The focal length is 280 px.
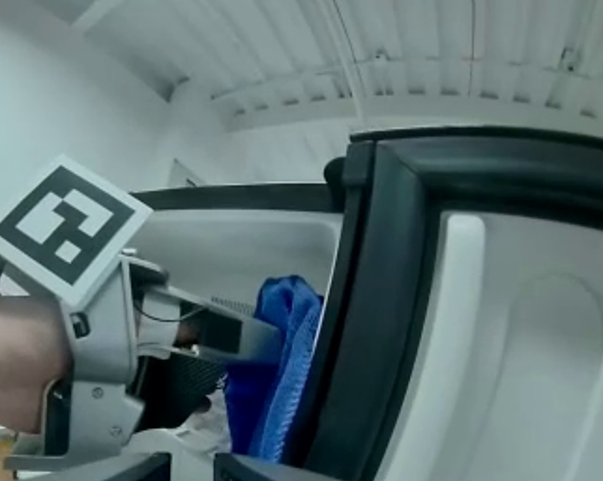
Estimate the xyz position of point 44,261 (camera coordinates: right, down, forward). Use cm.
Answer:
(-10.6, 0.3, 8.8)

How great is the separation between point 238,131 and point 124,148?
1138 millimetres

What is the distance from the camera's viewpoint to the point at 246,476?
7.2 cm

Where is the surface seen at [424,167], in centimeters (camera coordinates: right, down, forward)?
(4.7, -2.8, 11.5)

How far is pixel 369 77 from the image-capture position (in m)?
2.110

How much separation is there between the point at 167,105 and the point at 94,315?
102.38 inches

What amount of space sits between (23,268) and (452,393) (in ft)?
0.555

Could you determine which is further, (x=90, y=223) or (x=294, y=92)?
(x=294, y=92)

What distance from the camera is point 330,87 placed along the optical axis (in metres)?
2.272

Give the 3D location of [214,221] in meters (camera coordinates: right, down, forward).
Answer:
(-0.065, -0.016, 0.216)

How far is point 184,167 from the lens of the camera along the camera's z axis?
2.181 m

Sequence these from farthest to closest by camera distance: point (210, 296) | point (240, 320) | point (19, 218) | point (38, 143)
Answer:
point (38, 143) → point (210, 296) → point (240, 320) → point (19, 218)

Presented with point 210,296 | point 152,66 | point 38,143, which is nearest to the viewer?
point 210,296

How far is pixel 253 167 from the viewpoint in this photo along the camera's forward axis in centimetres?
363.6

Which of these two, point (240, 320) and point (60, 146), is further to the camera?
point (60, 146)

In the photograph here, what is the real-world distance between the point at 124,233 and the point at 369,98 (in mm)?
2492

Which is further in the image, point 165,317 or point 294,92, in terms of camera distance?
point 294,92

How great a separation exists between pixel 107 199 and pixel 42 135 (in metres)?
1.858

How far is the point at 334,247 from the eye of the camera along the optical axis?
19.3 cm

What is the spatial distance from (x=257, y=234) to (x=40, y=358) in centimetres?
16.9

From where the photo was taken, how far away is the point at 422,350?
0.304 ft

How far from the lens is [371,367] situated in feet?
0.323

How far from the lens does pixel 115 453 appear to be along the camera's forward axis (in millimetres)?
91
